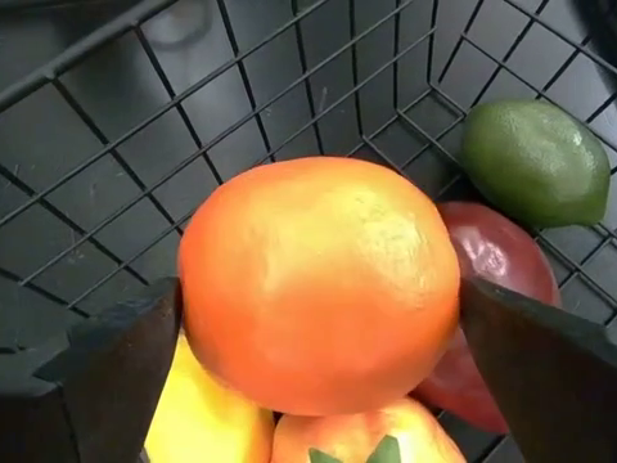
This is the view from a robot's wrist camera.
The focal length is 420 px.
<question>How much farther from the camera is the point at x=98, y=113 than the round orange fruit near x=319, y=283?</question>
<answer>Roughly 6.8 inches</answer>
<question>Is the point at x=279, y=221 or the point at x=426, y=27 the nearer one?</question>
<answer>The point at x=279, y=221</answer>
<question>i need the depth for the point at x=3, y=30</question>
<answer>Roughly 11.0 inches</answer>
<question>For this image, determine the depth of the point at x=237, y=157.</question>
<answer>Roughly 9.6 inches</answer>
